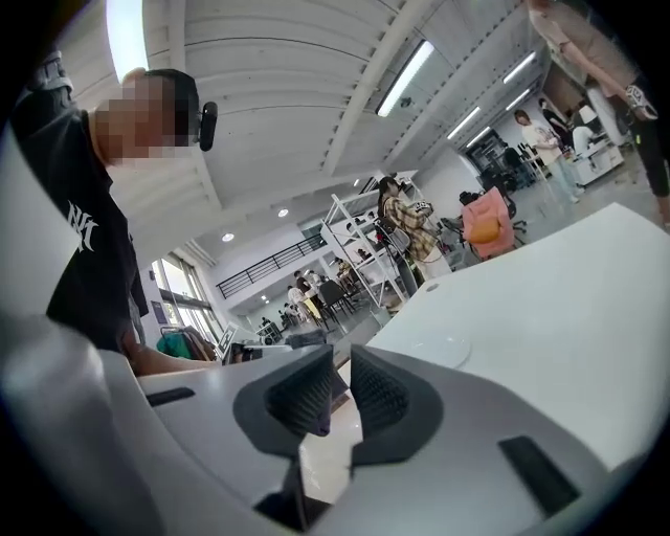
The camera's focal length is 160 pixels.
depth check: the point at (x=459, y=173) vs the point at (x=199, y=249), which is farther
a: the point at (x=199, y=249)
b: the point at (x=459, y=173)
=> a: the point at (x=199, y=249)
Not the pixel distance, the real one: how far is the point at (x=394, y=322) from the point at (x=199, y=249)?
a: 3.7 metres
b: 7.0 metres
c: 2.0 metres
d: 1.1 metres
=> b: 7.0 metres
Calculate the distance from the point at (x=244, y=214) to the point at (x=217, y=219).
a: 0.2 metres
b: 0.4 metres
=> b: 0.4 metres
